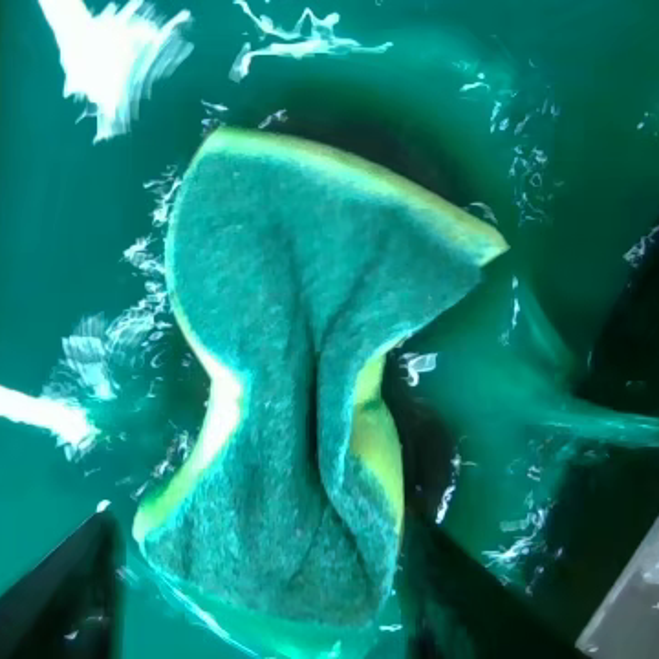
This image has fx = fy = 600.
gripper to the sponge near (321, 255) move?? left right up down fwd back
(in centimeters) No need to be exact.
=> 1 centimetre right, 3 centimetres up, 4 centimetres forward
